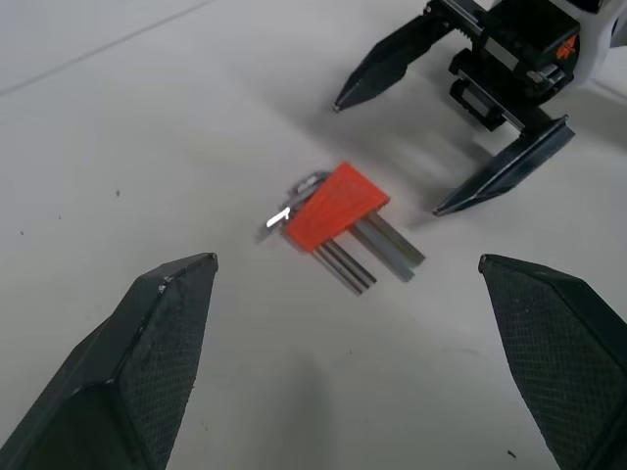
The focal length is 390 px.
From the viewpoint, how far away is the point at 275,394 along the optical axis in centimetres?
13.5

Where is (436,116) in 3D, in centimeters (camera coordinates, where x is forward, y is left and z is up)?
(23.1, -7.5, 7.5)

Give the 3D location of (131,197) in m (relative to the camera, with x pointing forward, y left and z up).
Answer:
(0.169, 0.079, 0.019)

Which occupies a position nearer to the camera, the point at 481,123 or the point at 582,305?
the point at 582,305

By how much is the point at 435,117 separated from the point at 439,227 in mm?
79

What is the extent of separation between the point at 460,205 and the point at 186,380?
144 millimetres

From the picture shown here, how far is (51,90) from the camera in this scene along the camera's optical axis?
19.8cm

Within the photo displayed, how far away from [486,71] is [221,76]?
142 millimetres

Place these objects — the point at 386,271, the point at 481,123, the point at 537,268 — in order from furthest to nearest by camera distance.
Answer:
the point at 481,123 → the point at 386,271 → the point at 537,268

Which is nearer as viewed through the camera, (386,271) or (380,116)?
(386,271)

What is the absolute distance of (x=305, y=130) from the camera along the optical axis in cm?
20.8

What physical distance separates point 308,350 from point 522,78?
155mm

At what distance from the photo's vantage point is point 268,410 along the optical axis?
0.429 ft

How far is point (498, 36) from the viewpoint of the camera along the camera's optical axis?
17.1cm

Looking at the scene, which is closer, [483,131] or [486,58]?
[486,58]

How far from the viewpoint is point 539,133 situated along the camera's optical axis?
0.583 feet

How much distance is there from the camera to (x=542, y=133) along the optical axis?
0.18 metres

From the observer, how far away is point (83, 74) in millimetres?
207

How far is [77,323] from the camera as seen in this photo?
0.14 metres

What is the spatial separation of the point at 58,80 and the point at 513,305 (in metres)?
0.23

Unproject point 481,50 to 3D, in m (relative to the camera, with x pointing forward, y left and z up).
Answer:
(0.185, -0.082, 0.092)

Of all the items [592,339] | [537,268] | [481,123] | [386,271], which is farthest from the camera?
[481,123]
